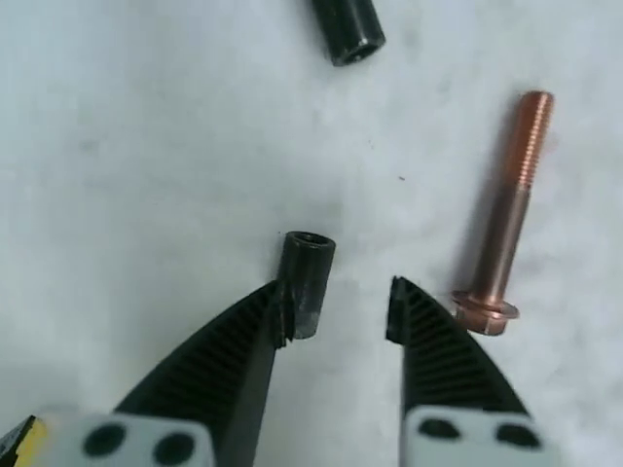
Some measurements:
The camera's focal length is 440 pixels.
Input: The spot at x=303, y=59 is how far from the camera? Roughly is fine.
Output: Somewhere near 6 inches.
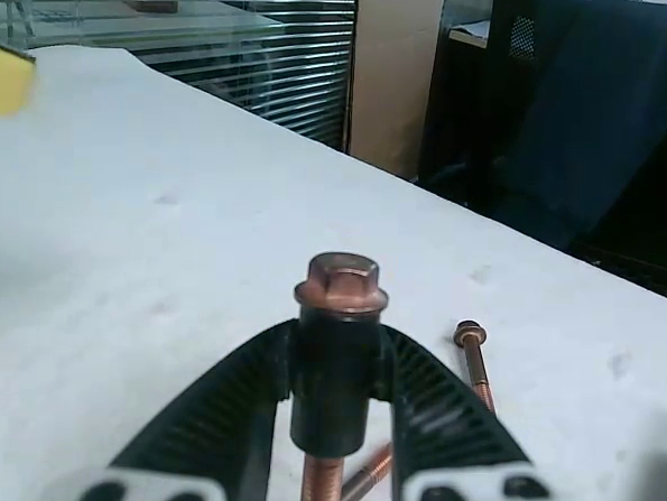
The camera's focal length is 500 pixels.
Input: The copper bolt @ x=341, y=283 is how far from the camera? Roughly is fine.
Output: Somewhere near 4 inches.
